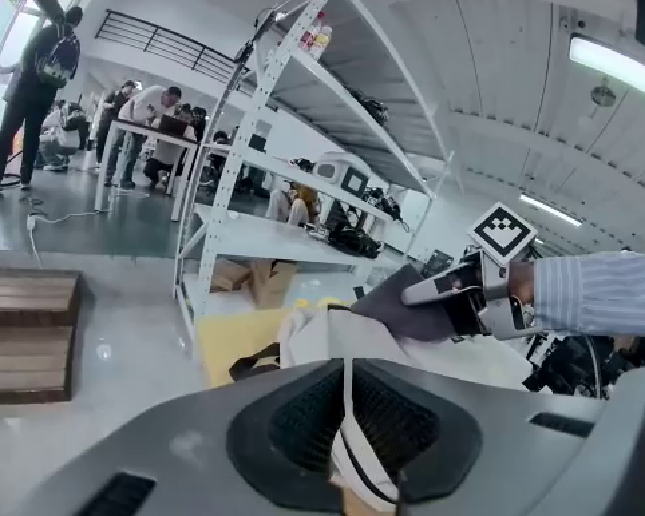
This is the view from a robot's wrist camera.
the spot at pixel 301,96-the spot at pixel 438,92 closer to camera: the spot at pixel 301,96
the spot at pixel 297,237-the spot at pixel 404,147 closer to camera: the spot at pixel 297,237
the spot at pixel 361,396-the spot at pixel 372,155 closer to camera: the spot at pixel 361,396
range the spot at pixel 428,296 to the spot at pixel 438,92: 3.06 metres
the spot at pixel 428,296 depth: 0.24 metres
